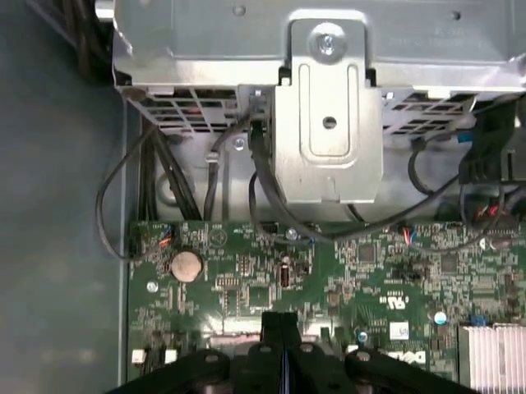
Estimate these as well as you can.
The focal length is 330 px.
[request] Printing this photo line by line beginning at the top, would the folded silver sheet-metal drive cage start printing later than the round silver coin battery @ (186, 264)?
[reply] no
[request] From the camera's view, to catch the round silver coin battery @ (186, 264) before it topples sideways into the folded silver sheet-metal drive cage, put the support on its right or left side?
[reply] right
[request] In standard image pixel coordinates, would the check x(the round silver coin battery @ (186, 264)) < x(the folded silver sheet-metal drive cage) pass?
[reply] yes
[request] Trimming the image from the top edge downward, which of the round silver coin battery @ (186, 264) or the folded silver sheet-metal drive cage stays visible longer?
[reply] the round silver coin battery
[request] Would a student be correct in claiming the camera is closer to the folded silver sheet-metal drive cage than to the round silver coin battery @ (186, 264)?
[reply] yes
